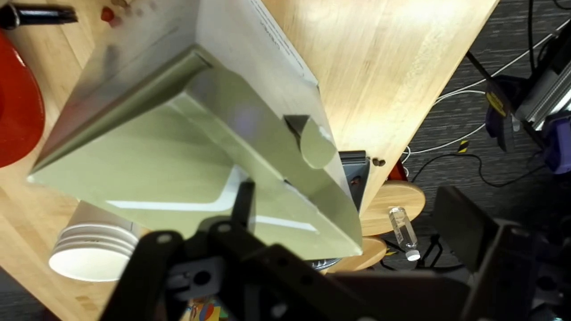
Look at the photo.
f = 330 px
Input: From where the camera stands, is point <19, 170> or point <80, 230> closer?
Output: point <80, 230>
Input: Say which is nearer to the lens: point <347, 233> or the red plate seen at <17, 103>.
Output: point <347, 233>
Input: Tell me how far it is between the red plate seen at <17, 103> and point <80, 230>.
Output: ~12.8 cm
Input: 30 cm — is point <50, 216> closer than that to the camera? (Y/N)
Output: N
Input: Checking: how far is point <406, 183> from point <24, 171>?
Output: ~95.5 cm
